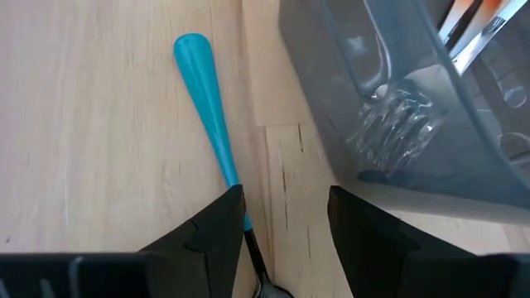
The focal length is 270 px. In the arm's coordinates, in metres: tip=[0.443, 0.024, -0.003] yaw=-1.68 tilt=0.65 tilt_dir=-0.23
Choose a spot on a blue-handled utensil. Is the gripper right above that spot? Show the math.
Blue-handled utensil: pixel (194, 55)
Where the gripper would land: (286, 197)
Offset right in the image: about -0.042 m
Offset up in the image: about 0.063 m
Image right, in the arm's axes = (cos(yaw), sin(yaw)) = (cos(-1.68), sin(-1.68)) = (-0.109, -0.994)
Image up, in the arm's axes = (-sin(yaw), cos(yaw)) = (0.994, -0.109)
Move = offset right * image right + offset up * image up = -0.042 * (-0.109, -0.994) + 0.063 * (0.994, -0.109) = (0.067, 0.035) m
New position = tip + move = (0.443, 0.024) + (0.067, 0.035) = (0.510, 0.059) m
Distance to move = sqrt(0.067^2 + 0.035^2) = 0.076 m
Lined up (within 0.02 m)? 0.076 >= 0.02, so no
